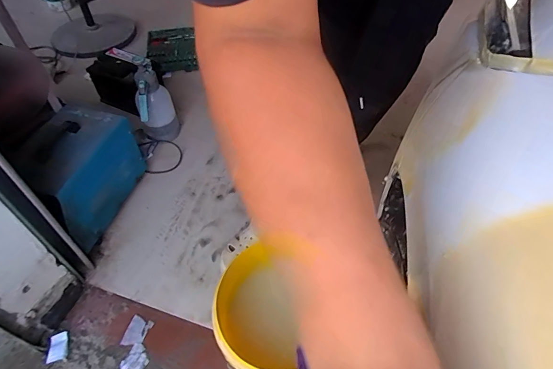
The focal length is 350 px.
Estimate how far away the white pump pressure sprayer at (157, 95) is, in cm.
122.7
